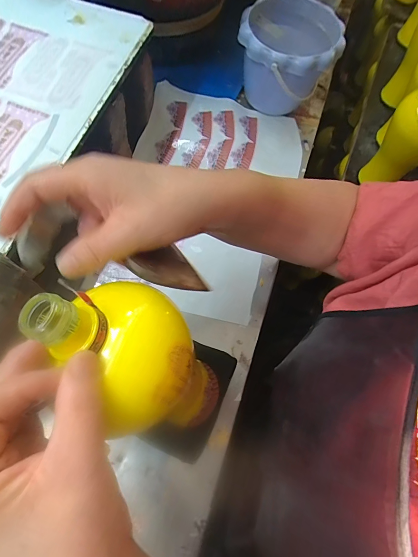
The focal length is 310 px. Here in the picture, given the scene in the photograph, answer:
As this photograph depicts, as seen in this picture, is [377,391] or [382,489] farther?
[377,391]

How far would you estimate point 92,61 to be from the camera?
399mm

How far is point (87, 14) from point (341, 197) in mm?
424

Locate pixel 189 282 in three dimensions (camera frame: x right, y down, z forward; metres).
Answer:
(-0.014, 0.004, 0.217)

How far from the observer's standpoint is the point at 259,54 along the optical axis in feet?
1.598

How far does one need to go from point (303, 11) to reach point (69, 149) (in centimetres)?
49.3

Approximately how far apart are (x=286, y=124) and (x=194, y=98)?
177 mm

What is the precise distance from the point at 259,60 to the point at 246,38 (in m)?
0.041

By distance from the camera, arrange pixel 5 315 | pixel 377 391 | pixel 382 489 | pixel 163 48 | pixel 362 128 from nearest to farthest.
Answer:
pixel 382 489
pixel 377 391
pixel 5 315
pixel 163 48
pixel 362 128

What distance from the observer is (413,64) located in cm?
68.7

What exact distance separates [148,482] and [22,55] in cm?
55.4

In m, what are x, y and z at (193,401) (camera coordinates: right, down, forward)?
(-0.015, 0.113, 0.272)

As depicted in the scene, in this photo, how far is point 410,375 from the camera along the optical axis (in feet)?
0.637

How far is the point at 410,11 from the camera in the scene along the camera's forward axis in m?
1.038

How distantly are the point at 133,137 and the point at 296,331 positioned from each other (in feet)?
2.781

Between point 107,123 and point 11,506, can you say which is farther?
point 107,123

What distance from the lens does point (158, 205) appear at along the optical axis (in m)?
0.197

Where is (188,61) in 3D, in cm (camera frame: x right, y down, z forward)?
(-4.4, -43.6, 64.3)

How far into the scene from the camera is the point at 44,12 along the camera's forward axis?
0.428 m

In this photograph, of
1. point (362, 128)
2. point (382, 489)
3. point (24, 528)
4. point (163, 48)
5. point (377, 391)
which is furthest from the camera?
point (362, 128)

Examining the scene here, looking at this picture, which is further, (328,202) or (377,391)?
(328,202)

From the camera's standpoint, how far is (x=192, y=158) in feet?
1.749

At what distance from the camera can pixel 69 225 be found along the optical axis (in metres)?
0.231
